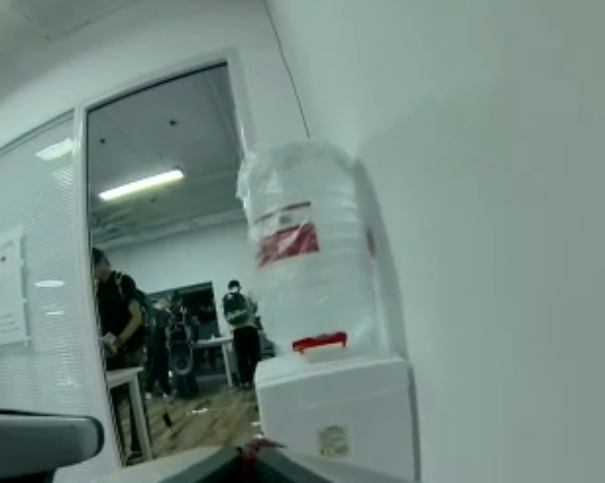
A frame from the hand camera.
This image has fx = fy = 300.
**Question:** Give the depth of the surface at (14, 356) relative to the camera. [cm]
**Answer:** ~111.1 centimetres

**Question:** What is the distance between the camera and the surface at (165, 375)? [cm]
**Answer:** ~339.3 centimetres

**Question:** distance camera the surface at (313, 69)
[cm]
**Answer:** ~89.1 centimetres

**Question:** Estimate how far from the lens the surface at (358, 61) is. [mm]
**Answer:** ~532 millimetres

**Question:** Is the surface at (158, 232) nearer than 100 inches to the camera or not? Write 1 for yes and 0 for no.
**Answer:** 0

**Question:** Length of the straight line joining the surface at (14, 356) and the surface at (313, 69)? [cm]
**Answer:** ~200.2 centimetres

